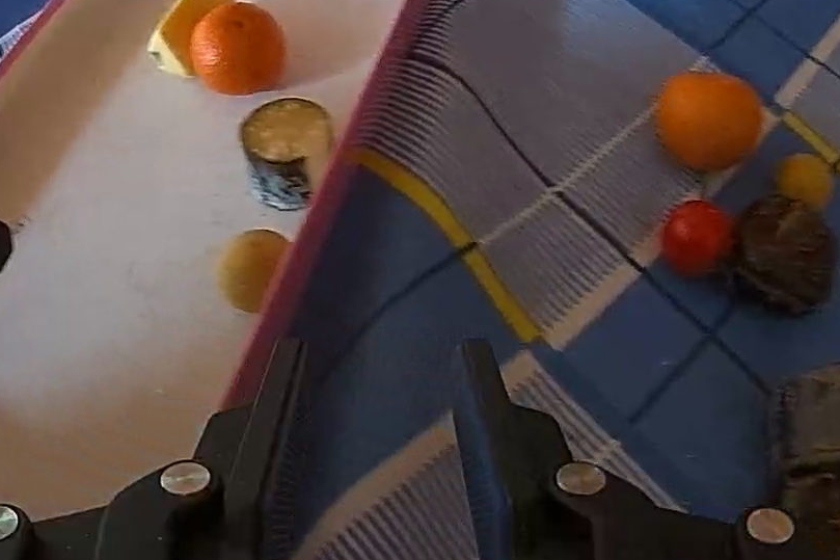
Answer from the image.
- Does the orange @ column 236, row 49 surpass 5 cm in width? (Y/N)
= N
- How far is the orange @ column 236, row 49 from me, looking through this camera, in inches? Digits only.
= 9.7
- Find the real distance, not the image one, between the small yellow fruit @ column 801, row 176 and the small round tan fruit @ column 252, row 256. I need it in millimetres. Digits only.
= 202
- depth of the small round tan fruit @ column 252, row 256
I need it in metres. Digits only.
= 0.198
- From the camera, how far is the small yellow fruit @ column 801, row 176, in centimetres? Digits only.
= 20.5
